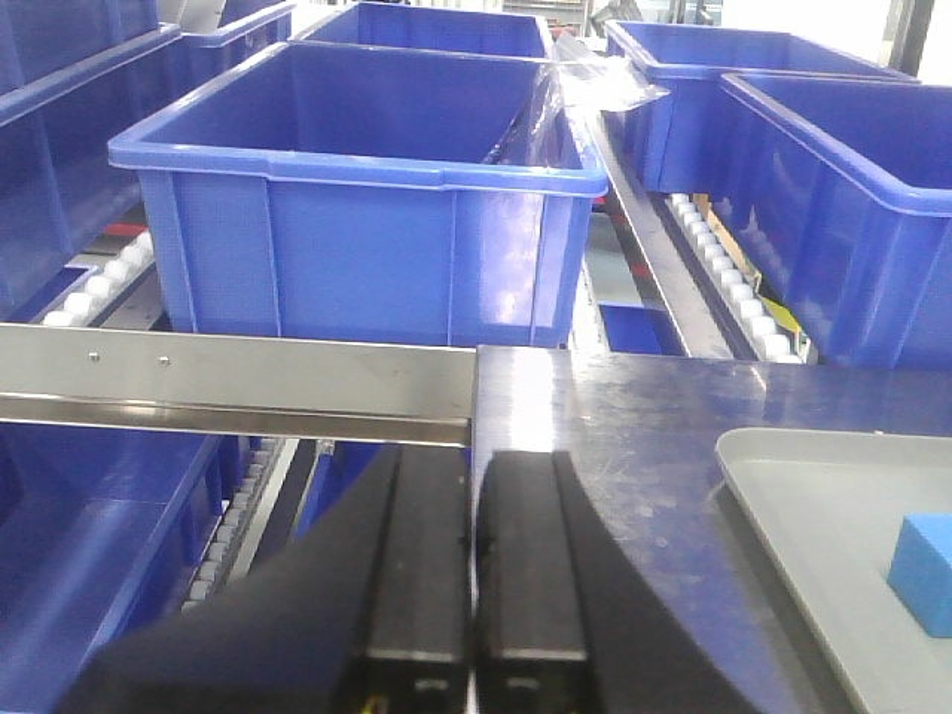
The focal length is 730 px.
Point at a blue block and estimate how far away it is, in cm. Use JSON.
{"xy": [925, 573], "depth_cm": 29.5}
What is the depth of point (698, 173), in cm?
97.4
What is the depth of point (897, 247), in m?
0.53
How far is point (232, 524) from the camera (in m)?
1.26
